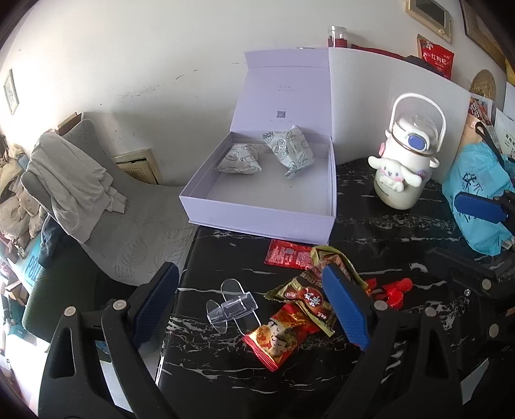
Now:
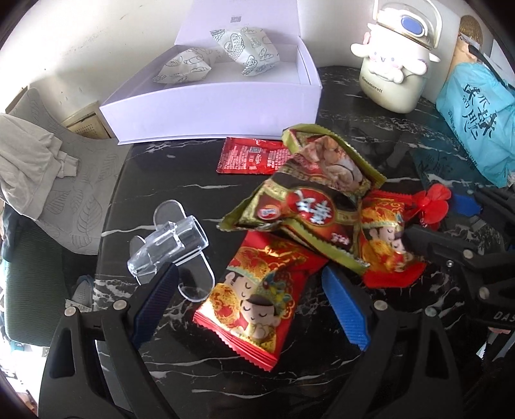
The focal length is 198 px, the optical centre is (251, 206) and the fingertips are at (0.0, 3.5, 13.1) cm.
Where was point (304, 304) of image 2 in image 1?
[305, 344]
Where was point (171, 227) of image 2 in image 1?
[238, 298]
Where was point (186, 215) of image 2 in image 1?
[243, 290]
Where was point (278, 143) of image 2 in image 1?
[304, 246]
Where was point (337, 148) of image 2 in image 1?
[340, 264]
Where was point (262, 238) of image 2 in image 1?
[292, 308]
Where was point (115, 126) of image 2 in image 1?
[188, 210]
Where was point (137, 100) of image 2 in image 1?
[212, 203]
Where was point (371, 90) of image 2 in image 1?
[381, 193]
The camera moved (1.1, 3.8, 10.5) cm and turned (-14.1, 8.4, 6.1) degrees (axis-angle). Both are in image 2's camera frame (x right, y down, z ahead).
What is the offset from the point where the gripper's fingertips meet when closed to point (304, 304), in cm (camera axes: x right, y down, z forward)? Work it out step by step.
Match in image 1: (305, 344)
Lens distortion: too large to triangulate
Depth ≈ 10.8 cm
Right of the camera ≈ 3.3 cm
Down from the camera ≈ 6.0 cm
Offset = (right, down, depth) − fingertips = (3.3, 6.0, 10.8) − (0.0, 3.5, 13.1) = (3.3, 2.5, -2.3) cm
Between the fingers? no
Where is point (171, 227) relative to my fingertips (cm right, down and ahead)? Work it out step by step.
Match in image 1: (238, 298)
Lens distortion: too large to triangulate
Depth ≈ 11.3 cm
Right of the camera ≈ -4.8 cm
Down from the camera ≈ 1.3 cm
Offset = (right, down, depth) − fingertips = (-4.8, 1.3, 11.3) − (0.0, 3.5, 13.1) = (-4.8, -2.2, -1.8) cm
Between the fingers? no
